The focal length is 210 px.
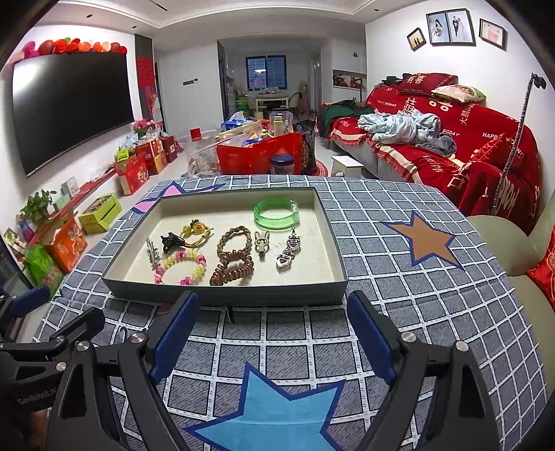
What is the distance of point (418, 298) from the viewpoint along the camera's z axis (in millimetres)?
203

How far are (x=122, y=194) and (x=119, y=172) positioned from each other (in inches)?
10.57

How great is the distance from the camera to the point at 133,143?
6.930 feet

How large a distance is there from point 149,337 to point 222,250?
0.713 feet

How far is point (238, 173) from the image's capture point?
0.789 metres

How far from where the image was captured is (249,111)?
525.6 centimetres

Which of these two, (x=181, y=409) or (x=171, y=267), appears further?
(x=171, y=267)

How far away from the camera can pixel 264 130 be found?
1.046 metres

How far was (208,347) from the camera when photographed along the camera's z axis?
0.179m

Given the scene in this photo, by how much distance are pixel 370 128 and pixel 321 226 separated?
59.80 inches

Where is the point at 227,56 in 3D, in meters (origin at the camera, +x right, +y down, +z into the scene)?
(-1.223, -5.033, 4.258)

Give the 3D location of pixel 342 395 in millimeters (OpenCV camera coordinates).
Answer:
(60, 133, 135)

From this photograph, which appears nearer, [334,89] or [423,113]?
[423,113]

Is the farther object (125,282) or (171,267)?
(171,267)

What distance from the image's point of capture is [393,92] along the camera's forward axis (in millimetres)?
1747

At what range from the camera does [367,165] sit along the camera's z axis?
1.601 m

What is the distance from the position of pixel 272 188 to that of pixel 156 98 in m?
3.951

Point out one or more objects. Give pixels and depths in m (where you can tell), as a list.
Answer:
- silver hair clip [151, 253]: 0.278 m
- star-patterned cloth [423, 243]: 0.279 m
- green bangle [275, 213]
- jar [282, 166]: 0.756 m
- shallow grey tray [225, 295]: 0.202 m
- red sofa [468, 149]
